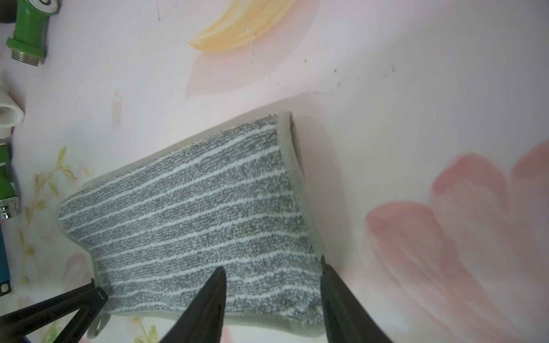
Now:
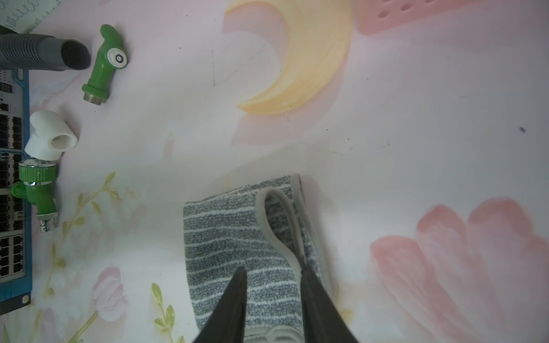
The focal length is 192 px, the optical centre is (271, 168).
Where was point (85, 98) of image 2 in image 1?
[14, 56]
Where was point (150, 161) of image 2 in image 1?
[100, 130]
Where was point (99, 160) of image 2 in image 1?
[48, 134]
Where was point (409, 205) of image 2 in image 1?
[422, 158]
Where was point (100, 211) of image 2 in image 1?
[58, 193]
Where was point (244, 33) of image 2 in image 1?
out of view
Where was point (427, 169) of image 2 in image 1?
[451, 103]
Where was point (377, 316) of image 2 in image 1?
[374, 305]
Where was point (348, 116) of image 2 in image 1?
[335, 36]
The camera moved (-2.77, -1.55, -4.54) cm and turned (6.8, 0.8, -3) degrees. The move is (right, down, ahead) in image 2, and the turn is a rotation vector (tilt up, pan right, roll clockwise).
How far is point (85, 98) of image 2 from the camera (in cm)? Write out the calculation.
In image 1: (14, 56)
Lens distortion: small, but non-square pixels can throw off triangulation
Estimated depth ≈ 28.3 cm
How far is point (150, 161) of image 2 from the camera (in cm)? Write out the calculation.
In image 1: (100, 130)
Lens distortion: small
Without the rotation = (100, 130) rotated by (-6.8, -0.8, 3) degrees = (100, 144)
Parallax in x = 100 − 150 = -50 px
Pixels from centre = 100 − 271 = -171 px
Depth = (focal length × move right − pixels from centre × move ahead) ÷ parallax = (192 × (-2.77) − (-171) × (-4.54)) ÷ (-50) = (-531.84 − 776.34) ÷ (-50) = -1308.18 ÷ (-50) = 26.2 cm
